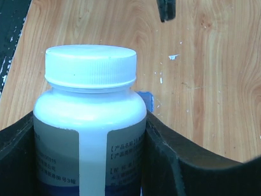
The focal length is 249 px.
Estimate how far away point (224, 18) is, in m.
0.390
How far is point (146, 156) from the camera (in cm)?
10.7
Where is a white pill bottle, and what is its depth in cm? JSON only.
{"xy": [88, 144], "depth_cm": 8.8}
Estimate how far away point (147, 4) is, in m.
0.392
